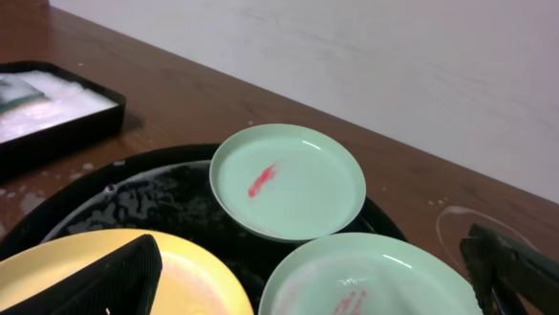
How far across, left or right, is the yellow plate @ column 197, row 277 from the jaws? Use cm. Answer in JSON. Positive means right.
Answer:
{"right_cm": -8.8}
Compute the up-down displacement of the yellow plate @ column 197, row 277 from the gripper's pointing axis in the gripper frame. Use cm. Answer in JSON. Use signs: + is up.
Answer:
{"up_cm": -13.6}
how much further forward from the gripper tips to the yellow plate @ column 197, row 277
Use cm. Answer in JSON.
Answer:
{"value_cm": 11.3}
